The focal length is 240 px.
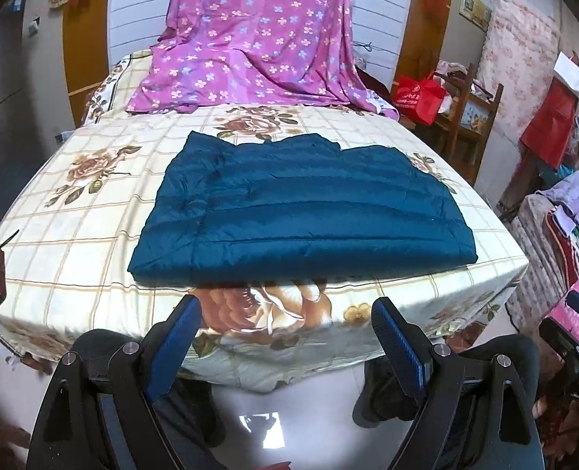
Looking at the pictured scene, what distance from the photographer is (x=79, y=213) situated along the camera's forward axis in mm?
345

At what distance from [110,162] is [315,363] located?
685mm

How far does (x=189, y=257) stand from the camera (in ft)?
0.882

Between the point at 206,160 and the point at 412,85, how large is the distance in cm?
141.6

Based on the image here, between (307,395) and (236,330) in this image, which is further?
(307,395)

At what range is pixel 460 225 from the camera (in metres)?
0.373

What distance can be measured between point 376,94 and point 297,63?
1.515 feet

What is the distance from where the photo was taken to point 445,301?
371 millimetres

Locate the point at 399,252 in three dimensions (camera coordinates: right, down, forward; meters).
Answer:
(0.150, 0.024, 0.306)

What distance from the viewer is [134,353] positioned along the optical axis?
0.063 meters

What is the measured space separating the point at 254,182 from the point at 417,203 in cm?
26.3

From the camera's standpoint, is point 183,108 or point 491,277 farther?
point 183,108

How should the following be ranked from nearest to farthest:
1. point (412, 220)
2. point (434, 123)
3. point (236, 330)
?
1. point (236, 330)
2. point (412, 220)
3. point (434, 123)

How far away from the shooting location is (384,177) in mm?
389

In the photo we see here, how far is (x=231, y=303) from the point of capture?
0.288 meters

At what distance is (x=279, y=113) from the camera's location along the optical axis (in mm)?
795

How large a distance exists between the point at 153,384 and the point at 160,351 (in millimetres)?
13

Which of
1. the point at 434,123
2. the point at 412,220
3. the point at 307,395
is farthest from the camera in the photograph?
the point at 434,123

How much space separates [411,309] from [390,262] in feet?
0.346

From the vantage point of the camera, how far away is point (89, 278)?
0.261m

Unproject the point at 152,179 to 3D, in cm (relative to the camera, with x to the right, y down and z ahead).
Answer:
(-27.9, -11.5, 43.2)

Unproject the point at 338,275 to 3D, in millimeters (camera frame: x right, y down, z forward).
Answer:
(63, 52, 309)

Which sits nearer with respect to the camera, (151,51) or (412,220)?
(412,220)
